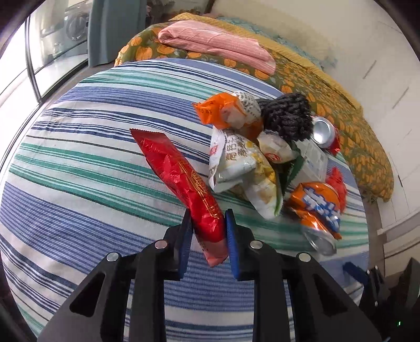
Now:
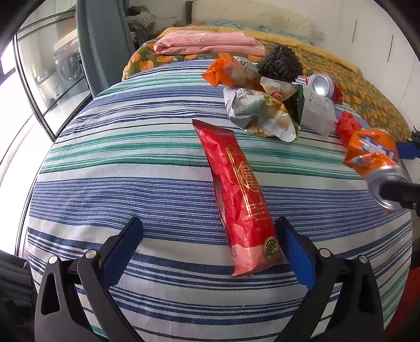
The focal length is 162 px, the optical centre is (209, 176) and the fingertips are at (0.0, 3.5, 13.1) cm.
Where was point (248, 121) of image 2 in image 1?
[228, 187]
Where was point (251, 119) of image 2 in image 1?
[232, 186]
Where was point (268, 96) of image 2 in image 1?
[261, 161]
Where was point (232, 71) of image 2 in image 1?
[229, 116]
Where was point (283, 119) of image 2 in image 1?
[268, 192]
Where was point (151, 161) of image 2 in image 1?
[116, 205]
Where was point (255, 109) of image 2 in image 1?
[240, 176]
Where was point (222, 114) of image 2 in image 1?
[204, 155]
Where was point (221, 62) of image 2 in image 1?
[220, 102]
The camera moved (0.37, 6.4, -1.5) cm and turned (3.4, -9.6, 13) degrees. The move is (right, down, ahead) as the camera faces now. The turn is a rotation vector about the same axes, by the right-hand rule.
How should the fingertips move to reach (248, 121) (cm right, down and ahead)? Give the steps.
Same point in image 1: (228, 187)
Lens distortion: small
Corrected for the turn = (228, 187) rotated by (-3.4, 9.6, -13) degrees = (260, 189)
Parallax in y = 189 - 121 = 68 px
Pixels from centre = 189 - 176 = 13 px
Depth = (focal length × move down - pixels from centre × move ahead) / parallax = (162 × 6.4 - 13 × (-1.5)) / 68 = (1036.8 - (-19.5)) / 68 = 1056.3 / 68 = 15.5 cm
Right of the camera ≈ 4.1 cm
Down from the camera ≈ -5.6 cm
Offset = (right, down, depth) - fingertips = (4.1, -5.6, 15.5) - (0.0, 3.5, 13.1) = (4.1, -9.1, 2.4) cm
If I closed now, would that point be between the fingertips? no
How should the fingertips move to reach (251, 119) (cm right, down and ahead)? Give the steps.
Same point in image 1: (232, 186)
Lens distortion: small
Corrected for the turn = (232, 186) rotated by (-3.4, 9.6, -13) degrees = (263, 187)
Parallax in y = 187 - 119 = 68 px
Pixels from centre = 187 - 176 = 11 px
Depth = (focal length × move down - pixels from centre × move ahead) / parallax = (162 × 6.4 - 11 × (-1.5)) / 68 = (1036.8 - (-16.5)) / 68 = 1053.3 / 68 = 15.5 cm
Right of the camera ≈ 4.4 cm
Down from the camera ≈ -5.9 cm
Offset = (right, down, depth) - fingertips = (4.4, -5.9, 15.5) - (0.0, 3.5, 13.1) = (4.4, -9.4, 2.4) cm
If I closed now, would that point be between the fingertips? no
